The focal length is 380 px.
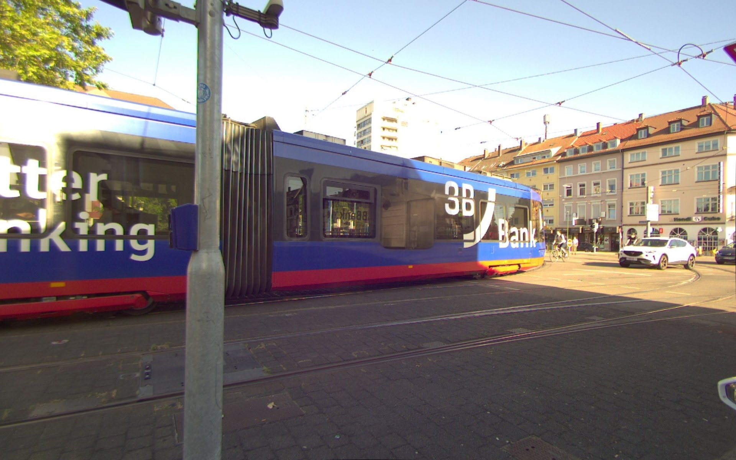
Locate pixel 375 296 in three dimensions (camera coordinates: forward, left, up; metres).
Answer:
(8.26, -0.09, -1.33)

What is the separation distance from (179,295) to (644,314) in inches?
318

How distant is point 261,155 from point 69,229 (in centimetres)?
311

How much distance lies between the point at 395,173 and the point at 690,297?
7389mm

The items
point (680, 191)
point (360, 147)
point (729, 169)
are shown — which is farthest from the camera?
point (680, 191)

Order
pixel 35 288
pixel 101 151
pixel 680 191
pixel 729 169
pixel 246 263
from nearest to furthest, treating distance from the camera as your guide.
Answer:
pixel 35 288
pixel 101 151
pixel 246 263
pixel 729 169
pixel 680 191

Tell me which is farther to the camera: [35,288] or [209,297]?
[209,297]

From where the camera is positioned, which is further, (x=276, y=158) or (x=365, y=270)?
(x=365, y=270)

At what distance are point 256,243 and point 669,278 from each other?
13.5m

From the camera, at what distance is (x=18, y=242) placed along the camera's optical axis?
5.03 meters

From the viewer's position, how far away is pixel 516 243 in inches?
528

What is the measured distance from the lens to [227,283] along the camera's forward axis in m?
6.59

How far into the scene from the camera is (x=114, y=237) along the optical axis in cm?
564

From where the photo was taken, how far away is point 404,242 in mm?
9490

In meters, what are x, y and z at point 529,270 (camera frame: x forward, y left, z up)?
(14.66, -6.19, -1.41)

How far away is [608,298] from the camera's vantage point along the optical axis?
27.2ft

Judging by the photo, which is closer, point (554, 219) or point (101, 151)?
point (101, 151)

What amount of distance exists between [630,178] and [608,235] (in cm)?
849

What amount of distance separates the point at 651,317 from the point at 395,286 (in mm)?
5263

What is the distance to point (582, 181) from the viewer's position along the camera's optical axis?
59.6 m

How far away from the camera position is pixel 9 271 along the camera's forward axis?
498 cm

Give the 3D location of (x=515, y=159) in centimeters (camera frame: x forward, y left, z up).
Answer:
(7158, -2739, 1342)

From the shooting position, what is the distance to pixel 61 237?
5.27 metres
